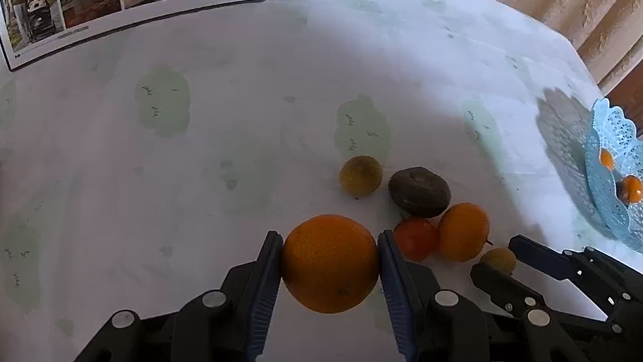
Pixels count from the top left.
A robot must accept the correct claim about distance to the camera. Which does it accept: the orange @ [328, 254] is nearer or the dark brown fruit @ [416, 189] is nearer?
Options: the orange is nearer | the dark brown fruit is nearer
the orange is nearer

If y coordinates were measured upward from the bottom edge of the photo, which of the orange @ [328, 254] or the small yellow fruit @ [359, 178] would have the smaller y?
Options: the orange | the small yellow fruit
the orange

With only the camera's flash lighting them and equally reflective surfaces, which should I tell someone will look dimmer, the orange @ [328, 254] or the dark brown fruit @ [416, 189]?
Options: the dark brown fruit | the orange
the dark brown fruit

